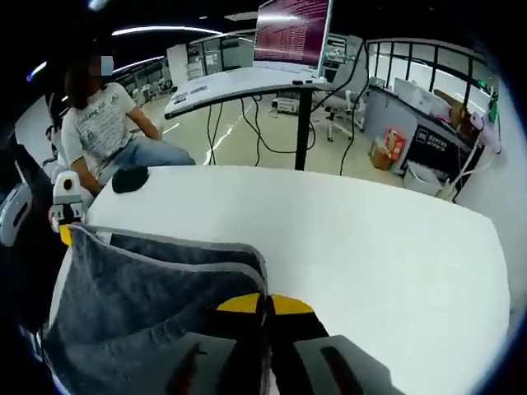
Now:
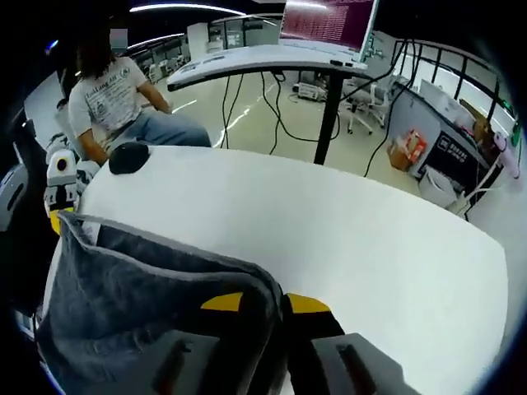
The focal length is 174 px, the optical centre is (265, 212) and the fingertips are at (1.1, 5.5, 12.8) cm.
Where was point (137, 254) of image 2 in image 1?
[148, 253]
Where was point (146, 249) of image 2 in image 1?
[154, 249]
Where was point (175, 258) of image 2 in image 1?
[181, 253]
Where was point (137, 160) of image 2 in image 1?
[137, 180]
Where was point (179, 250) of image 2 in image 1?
[183, 245]
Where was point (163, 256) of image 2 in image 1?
[170, 252]
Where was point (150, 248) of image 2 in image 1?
[157, 247]
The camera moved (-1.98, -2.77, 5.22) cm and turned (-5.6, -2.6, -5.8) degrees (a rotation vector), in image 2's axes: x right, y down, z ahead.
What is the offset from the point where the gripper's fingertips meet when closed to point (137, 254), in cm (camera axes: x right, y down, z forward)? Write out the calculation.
In image 1: (148, 253)
Lens distortion: too large to triangulate
Depth by eye ≈ 13.7 cm
Right of the camera ≈ -12.8 cm
Down from the camera ≈ 4.3 cm
Offset = (right, down, depth) − fingertips = (-12.8, 4.3, 13.7) − (1.1, 5.5, 12.8) = (-13.9, -1.2, 0.9) cm
Would the fingertips close on that exact spot? no
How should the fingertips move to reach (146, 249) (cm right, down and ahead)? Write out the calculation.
In image 1: (154, 249)
Lens distortion: too large to triangulate
Depth by eye ≈ 14.0 cm
Right of the camera ≈ -11.7 cm
Down from the camera ≈ 3.7 cm
Offset = (right, down, depth) − fingertips = (-11.7, 3.7, 14.0) − (1.1, 5.5, 12.8) = (-12.8, -1.8, 1.2) cm
Would the fingertips close on that exact spot? no
